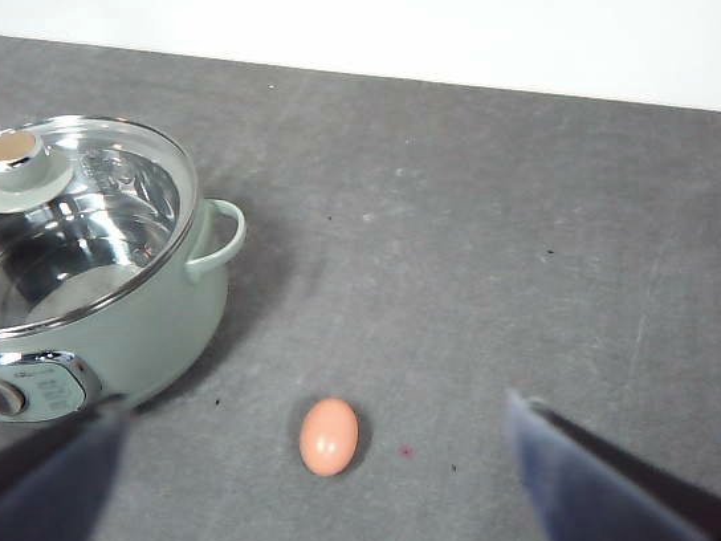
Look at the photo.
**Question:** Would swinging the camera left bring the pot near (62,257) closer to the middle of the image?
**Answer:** yes

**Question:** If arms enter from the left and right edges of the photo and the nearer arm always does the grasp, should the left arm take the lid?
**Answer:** yes

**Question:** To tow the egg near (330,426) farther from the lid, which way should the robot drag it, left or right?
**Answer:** right

